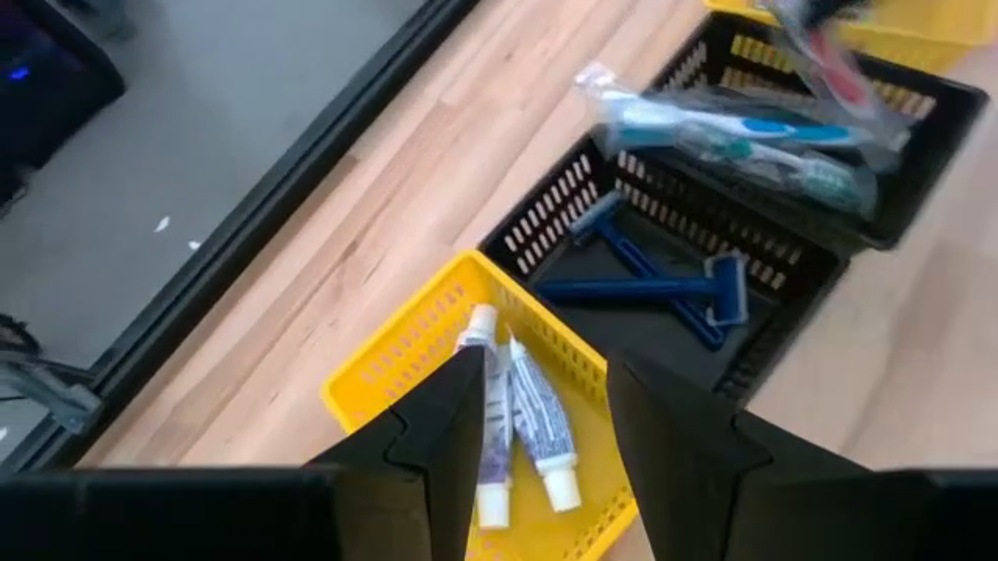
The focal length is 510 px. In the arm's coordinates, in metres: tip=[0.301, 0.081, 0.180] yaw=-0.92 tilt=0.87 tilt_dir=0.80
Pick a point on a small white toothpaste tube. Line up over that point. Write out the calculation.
Small white toothpaste tube: at (501, 412)
Spot straight below the gripper: (586, 487)
Error right in the picture ≈ -0.041 m
Error up in the picture ≈ 0.035 m
Picture right, in the arm's axes = (cos(yaw), sin(yaw)) = (cos(-0.92), sin(-0.92)) = (0.606, -0.796)
Picture up, in the arm's axes = (-sin(yaw), cos(yaw)) = (0.796, 0.606)
Move = error right × picture right + error up × picture up = -0.041 × (0.606, -0.796) + 0.035 × (0.796, 0.606) = (0.003, 0.054) m
Target = tip + move = (0.301, 0.081) + (0.003, 0.054) = (0.304, 0.135) m
Length of the move = √(0.003² + 0.054²) = 0.054 m
Lined up already (within 0.02 m)? 0.054 ≥ 0.02, so no
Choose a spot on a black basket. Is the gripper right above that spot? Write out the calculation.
Black basket: at (683, 220)
Spot straight below the gripper: (586, 487)
Error right in the picture ≈ 0.070 m
Error up in the picture ≈ 0.144 m
Picture right, in the arm's axes = (cos(yaw), sin(yaw)) = (cos(-0.92), sin(-0.92)) = (0.606, -0.796)
Picture up, in the arm's axes = (-sin(yaw), cos(yaw)) = (0.796, 0.606)
Move = error right × picture right + error up × picture up = 0.070 × (0.606, -0.796) + 0.144 × (0.796, 0.606) = (0.157, 0.032) m
Target = tip + move = (0.301, 0.081) + (0.157, 0.032) = (0.458, 0.113) m
Length of the move = √(0.157² + 0.032²) = 0.160 m
Lined up (within 0.02 m)? 0.160 ≥ 0.02, so no
